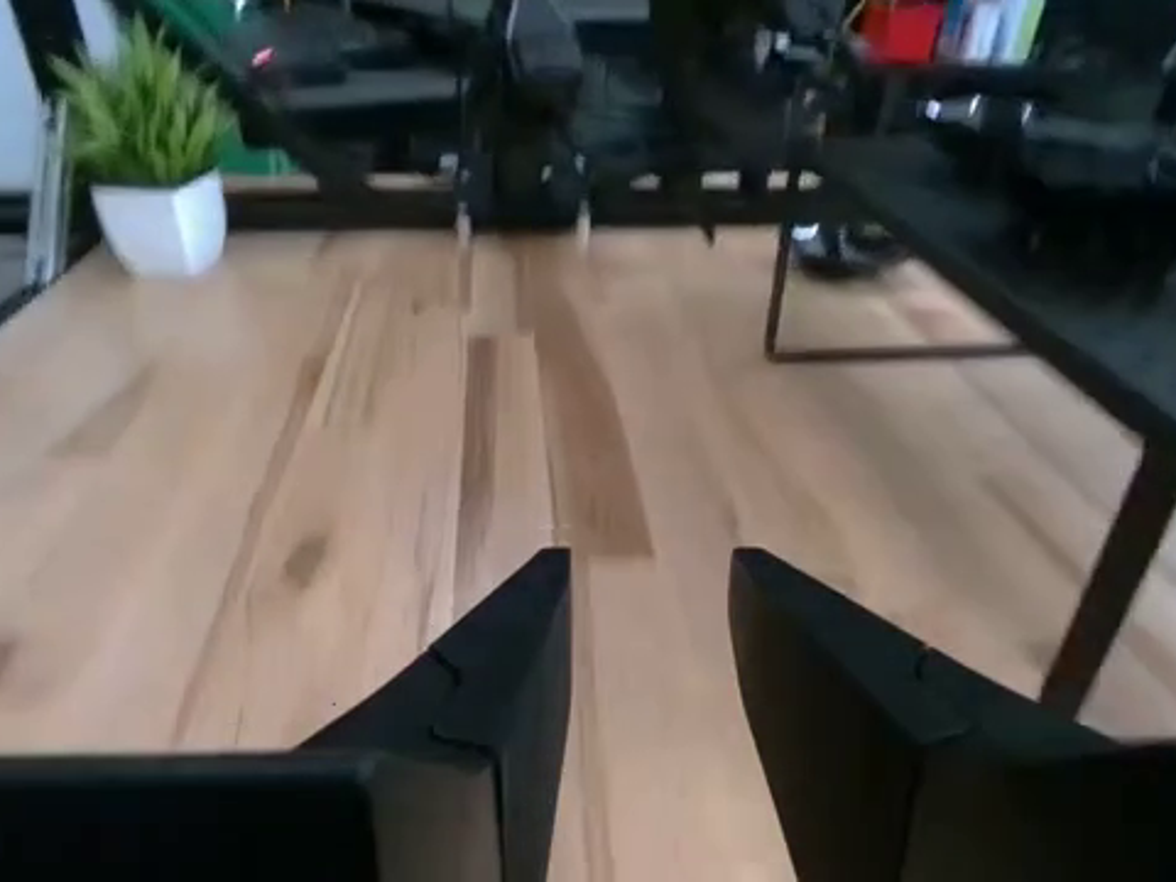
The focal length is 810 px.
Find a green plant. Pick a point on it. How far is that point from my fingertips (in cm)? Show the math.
Where the fingertips would meet: pixel (671, 588), depth ≈ 10.9 cm
Green plant: pixel (148, 111), depth ≈ 53.7 cm
Ahead = object depth − fingertip depth = 53.7 − 10.9 = 42.8 cm
Right of the fingertips ≈ -31.2 cm
Down from the fingertips ≈ -24.8 cm
Distance = √(ahead² + right² + down²) = √(42.8² + (-31.2)² + (-24.8)²) = 58.5 cm
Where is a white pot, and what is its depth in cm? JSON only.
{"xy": [165, 224], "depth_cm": 57.6}
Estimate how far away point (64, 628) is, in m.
0.312
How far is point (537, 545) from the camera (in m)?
0.364
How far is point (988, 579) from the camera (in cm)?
35.3
